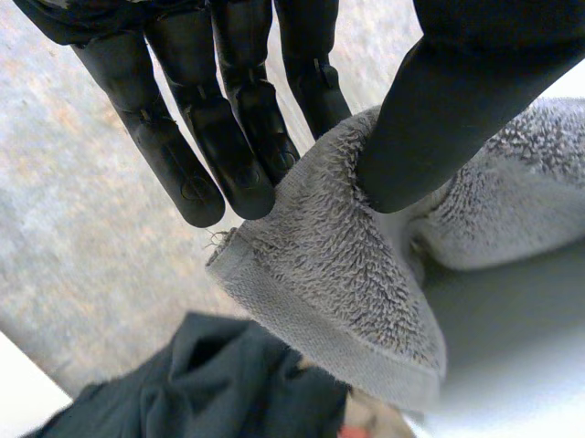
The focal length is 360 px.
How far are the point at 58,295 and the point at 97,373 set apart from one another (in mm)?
143

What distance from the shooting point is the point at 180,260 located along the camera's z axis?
1.985 ft

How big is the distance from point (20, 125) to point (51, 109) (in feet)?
0.16

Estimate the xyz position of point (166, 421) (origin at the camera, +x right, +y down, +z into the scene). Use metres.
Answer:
(-0.096, 0.151, 0.269)

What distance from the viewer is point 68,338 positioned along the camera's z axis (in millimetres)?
559

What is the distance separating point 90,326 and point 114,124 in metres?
0.32

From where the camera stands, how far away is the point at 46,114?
1.720ft

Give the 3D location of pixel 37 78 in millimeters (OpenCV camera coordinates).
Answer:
(-372, -210, 516)

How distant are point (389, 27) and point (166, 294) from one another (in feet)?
2.13

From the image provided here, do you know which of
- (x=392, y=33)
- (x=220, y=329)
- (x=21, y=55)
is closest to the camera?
(x=220, y=329)

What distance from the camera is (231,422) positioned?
8.94 inches

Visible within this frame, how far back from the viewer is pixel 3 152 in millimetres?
511

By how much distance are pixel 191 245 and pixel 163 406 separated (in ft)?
1.16

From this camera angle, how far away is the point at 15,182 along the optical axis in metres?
0.52

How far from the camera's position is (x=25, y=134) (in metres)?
0.52

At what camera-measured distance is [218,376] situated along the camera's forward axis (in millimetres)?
237

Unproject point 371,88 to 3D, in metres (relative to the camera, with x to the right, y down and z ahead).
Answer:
(0.152, -0.261, 0.695)

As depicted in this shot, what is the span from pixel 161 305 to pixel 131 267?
8.0 centimetres

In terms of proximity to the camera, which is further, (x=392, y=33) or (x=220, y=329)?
(x=392, y=33)

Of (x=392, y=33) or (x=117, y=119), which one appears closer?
(x=117, y=119)

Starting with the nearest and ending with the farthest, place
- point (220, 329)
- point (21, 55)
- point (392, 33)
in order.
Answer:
point (220, 329), point (21, 55), point (392, 33)

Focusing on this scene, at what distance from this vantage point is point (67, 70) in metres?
0.53
